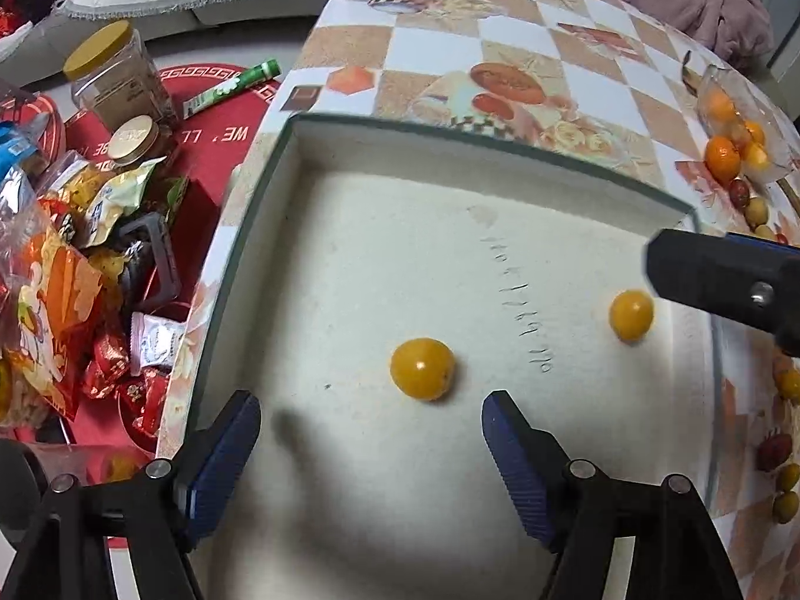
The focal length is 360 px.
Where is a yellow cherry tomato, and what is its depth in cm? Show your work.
Pixel: (420, 363)
Opposite edges: (390, 361), (452, 375)
Apparent size = sqrt((452 - 390)^2 + (375 - 361)^2) = 64 px
Actual size: about 2.2 cm
Distance from the camera = focal length * actual size / apparent size = 360 * 2.2 / 64 = 12.4 cm
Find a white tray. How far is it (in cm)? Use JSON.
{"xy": [372, 536], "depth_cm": 11.6}
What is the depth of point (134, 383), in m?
0.274
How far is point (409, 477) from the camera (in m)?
0.123
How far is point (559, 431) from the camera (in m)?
0.127
